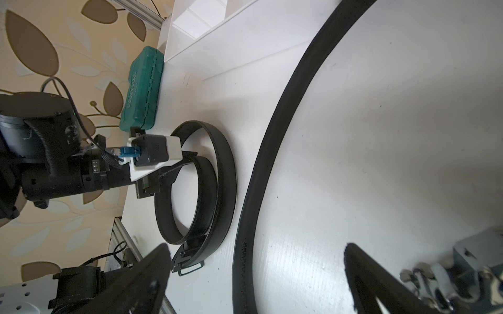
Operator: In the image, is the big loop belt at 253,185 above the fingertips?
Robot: yes
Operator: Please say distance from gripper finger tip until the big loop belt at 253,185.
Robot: 0.127 meters
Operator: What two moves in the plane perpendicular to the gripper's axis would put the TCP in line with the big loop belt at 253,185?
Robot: left 0.001 meters, down 0.042 meters
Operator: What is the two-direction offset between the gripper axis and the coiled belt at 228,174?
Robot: left 0.038 meters, down 0.052 meters
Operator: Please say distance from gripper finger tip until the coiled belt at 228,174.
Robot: 0.171 meters
